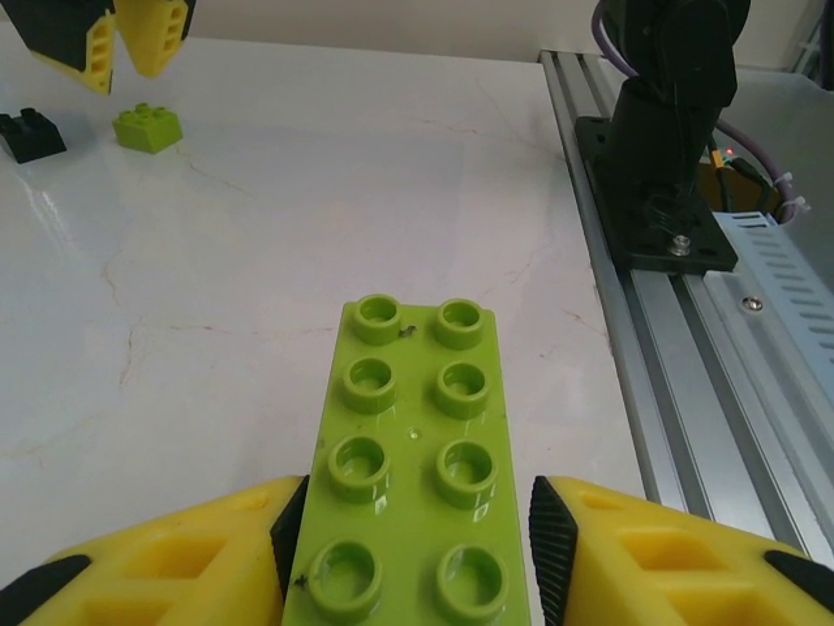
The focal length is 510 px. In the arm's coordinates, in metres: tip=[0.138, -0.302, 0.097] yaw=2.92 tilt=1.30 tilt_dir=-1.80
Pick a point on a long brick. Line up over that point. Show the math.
Long brick: at (411, 457)
Spot straight below the gripper: (426, 503)
Offset right in the image ≈ -0.003 m
Offset up in the image ≈ 0.000 m
Image right, in the arm's axes = (cos(yaw), sin(yaw)) = (cos(2.92), sin(2.92)) = (-0.976, 0.220)
Image up, in the arm's axes = (-sin(yaw), cos(yaw)) = (-0.220, -0.976)
Move = offset right × image right + offset up × image up = -0.003 × (-0.976, 0.220) + 0.000 × (-0.220, -0.976) = (0.003, -0.001) m
Goal = tip + move = (0.138, -0.302) + (0.003, -0.001) = (0.141, -0.303) m
Distance to move = √(0.003² + (-0.001)²) = 0.003 m
Already lined up (within 0.02 m)? 0.003 < 0.02, so yes
